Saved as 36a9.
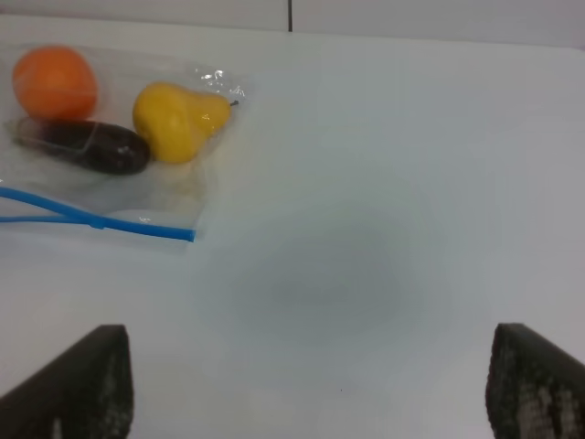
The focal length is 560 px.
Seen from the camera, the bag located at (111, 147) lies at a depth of 514 mm.
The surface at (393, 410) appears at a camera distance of 385 mm.
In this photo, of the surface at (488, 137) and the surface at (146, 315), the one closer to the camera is the surface at (146, 315).
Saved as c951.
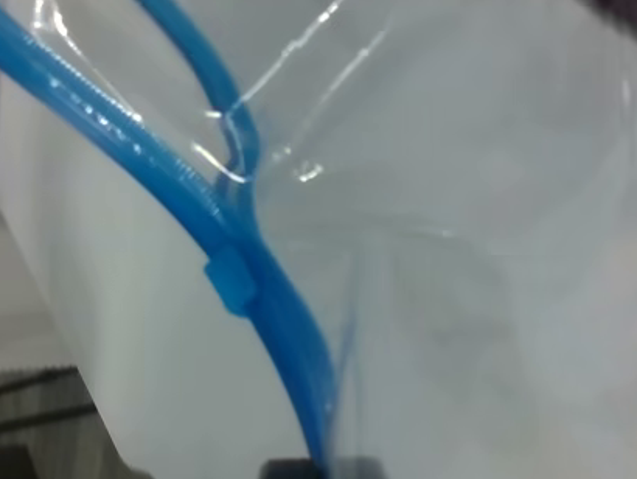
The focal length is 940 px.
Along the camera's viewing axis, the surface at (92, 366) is 553 mm out.
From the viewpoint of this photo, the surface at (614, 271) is 240 mm away.
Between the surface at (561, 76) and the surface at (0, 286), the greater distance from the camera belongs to the surface at (0, 286).
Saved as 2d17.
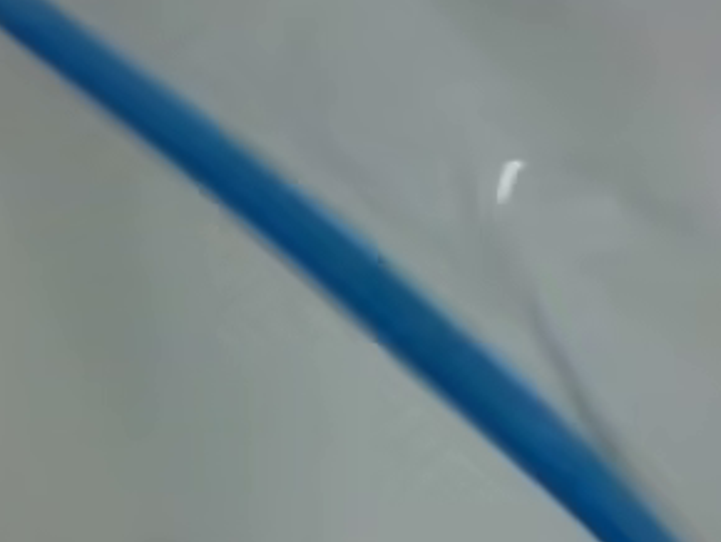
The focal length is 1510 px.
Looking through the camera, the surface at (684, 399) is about 275 mm away.
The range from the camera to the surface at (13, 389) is 471 mm.
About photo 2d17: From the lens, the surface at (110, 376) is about 427 mm away.
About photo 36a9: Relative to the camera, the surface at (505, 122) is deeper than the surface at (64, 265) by 120 mm.
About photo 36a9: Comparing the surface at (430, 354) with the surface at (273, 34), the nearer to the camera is the surface at (430, 354).
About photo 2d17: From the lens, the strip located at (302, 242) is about 352 mm away.
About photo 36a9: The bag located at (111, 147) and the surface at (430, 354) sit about 332 mm from each other.
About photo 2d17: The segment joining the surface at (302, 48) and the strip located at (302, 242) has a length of 45 mm.
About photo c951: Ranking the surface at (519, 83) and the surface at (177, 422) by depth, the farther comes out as the surface at (177, 422).
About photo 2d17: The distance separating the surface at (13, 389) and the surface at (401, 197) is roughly 195 mm.
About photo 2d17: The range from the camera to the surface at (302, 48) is 340 mm.
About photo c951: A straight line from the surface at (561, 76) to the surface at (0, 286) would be 1171 mm long.
